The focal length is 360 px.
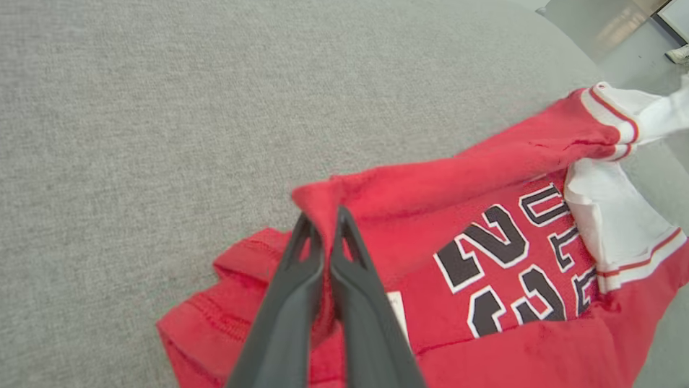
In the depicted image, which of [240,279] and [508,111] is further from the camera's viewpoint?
[508,111]

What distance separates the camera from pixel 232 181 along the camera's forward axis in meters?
0.171

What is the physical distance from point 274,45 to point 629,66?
2733mm

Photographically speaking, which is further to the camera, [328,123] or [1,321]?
[328,123]

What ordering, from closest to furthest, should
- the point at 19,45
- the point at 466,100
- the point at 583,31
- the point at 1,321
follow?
the point at 1,321
the point at 19,45
the point at 466,100
the point at 583,31

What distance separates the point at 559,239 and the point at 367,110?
0.167 m

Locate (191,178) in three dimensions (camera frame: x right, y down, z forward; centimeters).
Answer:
(-7.3, -0.7, 16.3)

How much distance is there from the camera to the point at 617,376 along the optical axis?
0.213 metres

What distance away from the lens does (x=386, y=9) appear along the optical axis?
1.125 ft

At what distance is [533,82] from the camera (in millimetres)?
394

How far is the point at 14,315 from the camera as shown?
0.110 m

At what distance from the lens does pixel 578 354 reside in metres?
0.210

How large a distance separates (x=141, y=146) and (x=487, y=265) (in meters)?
0.204

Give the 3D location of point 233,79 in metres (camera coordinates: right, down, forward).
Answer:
(-0.066, -0.069, 0.206)

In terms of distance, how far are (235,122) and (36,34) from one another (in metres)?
0.112

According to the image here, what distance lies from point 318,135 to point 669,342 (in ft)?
1.087

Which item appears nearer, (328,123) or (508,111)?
(328,123)

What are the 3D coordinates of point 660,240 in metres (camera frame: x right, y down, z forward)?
(0.272, 0.041, 0.314)

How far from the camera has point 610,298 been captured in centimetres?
25.1

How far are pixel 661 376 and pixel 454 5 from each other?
16.44 inches

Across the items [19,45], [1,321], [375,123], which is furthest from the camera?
[375,123]

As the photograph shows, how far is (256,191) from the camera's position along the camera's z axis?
0.571ft

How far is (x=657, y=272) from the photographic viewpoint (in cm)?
28.9
